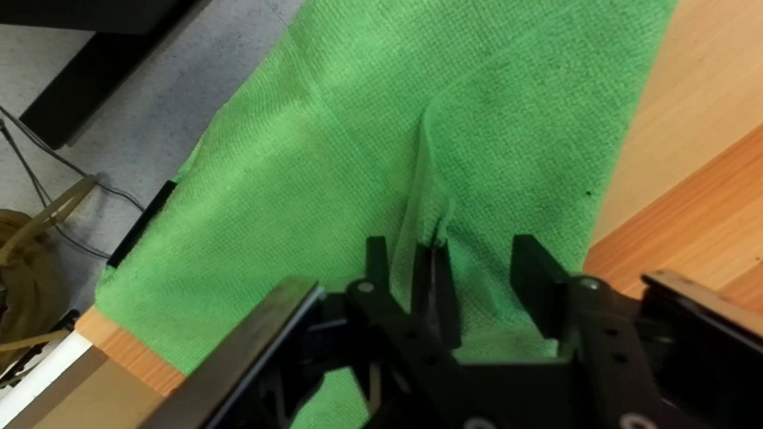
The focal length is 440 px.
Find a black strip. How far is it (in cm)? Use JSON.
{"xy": [133, 236], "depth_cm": 22.9}
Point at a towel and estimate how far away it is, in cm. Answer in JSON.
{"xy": [422, 124], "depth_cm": 18.5}
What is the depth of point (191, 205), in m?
0.211
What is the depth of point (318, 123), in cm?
18.9
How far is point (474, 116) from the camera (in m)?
0.182
